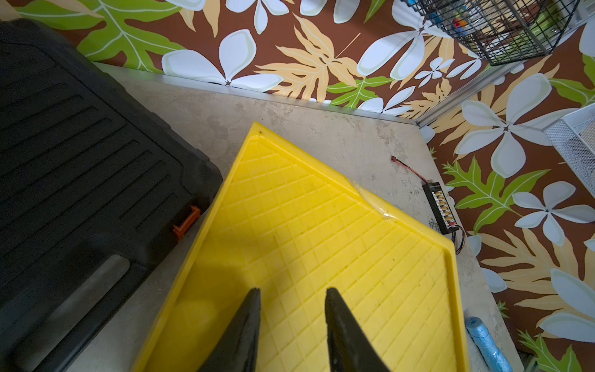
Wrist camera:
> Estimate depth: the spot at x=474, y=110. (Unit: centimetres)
Looks like 67.8 cm.
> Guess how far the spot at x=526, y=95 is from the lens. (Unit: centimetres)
Its depth is about 57.7 cm.
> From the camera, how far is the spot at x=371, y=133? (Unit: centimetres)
The camera is 59.9 cm from the spot at x=371, y=133.
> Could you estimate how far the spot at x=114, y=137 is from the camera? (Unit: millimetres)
Close to 220 mm.
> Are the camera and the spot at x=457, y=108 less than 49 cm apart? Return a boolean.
False
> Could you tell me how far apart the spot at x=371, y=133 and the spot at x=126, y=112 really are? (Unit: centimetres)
approx 55.1 cm
